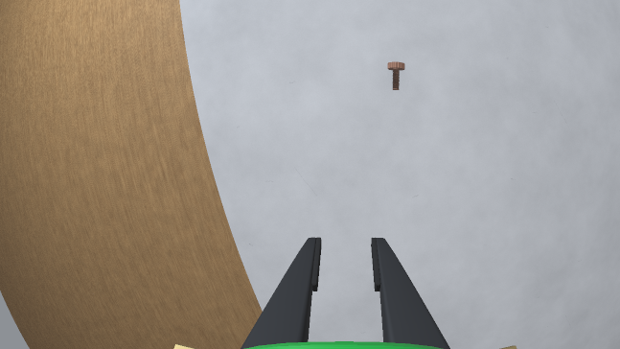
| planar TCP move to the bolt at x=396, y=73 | right by 0.041 m, up by 0.044 m |
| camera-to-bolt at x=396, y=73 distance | 0.240 m |
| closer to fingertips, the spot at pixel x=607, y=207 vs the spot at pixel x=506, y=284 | the spot at pixel x=506, y=284 |
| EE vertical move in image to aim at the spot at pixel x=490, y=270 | down |
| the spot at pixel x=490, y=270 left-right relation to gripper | right |
